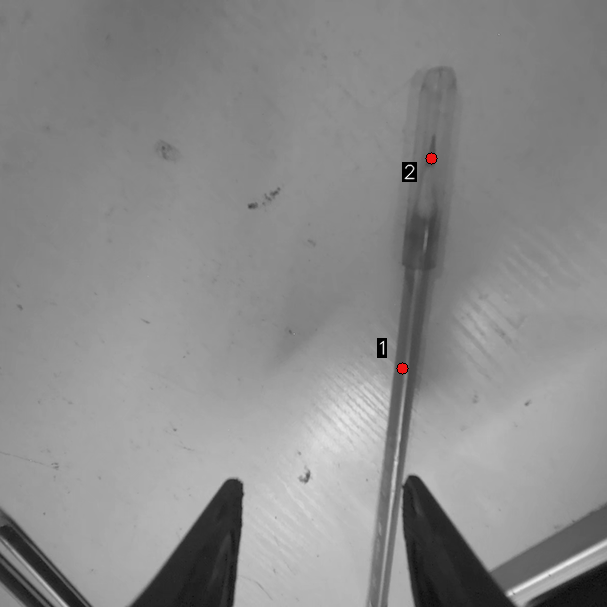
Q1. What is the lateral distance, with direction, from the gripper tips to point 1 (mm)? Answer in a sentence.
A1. The lateral shift required before the jaws line up with point 1 is 26 mm to the right.

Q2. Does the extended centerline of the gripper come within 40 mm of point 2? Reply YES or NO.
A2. NO

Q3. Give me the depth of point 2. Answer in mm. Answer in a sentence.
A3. The scene depth at point 2 is 100 mm.

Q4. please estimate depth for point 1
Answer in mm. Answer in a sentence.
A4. Measured from the camera, point 1 is 120 mm away.

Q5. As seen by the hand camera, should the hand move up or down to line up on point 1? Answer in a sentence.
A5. Going by the hand-eye camera, the hand must shift toward point 1 up.

